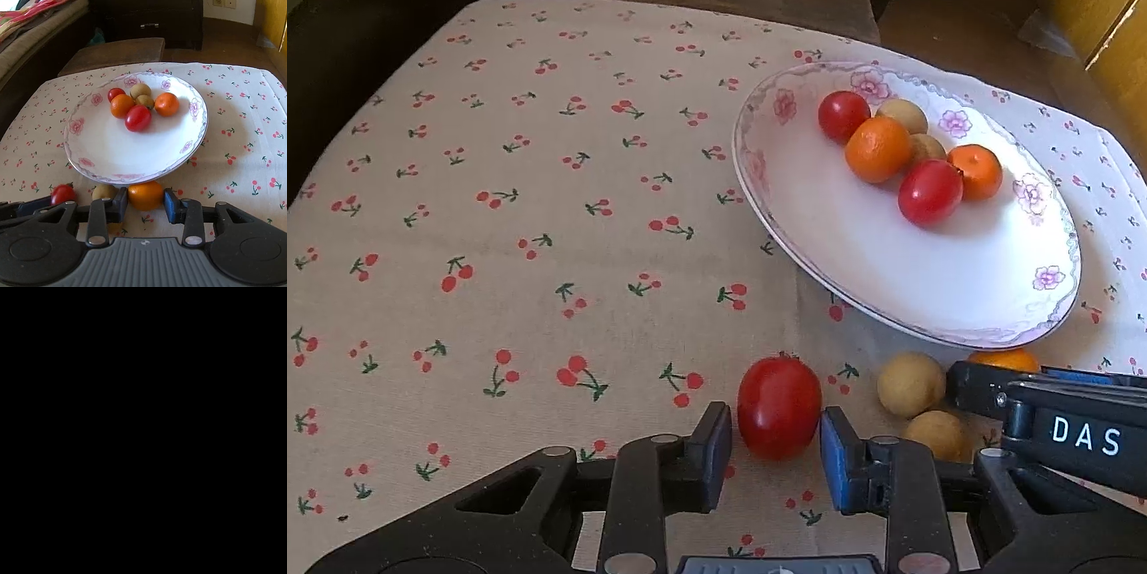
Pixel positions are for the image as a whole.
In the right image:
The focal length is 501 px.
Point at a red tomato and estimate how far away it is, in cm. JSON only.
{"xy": [779, 417], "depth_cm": 14.9}
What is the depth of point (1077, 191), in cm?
31.9
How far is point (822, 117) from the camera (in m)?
0.250
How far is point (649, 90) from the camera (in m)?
0.261
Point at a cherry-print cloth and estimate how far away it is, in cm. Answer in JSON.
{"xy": [514, 251], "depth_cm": 18.4}
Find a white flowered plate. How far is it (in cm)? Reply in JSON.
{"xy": [949, 279], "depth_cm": 23.1}
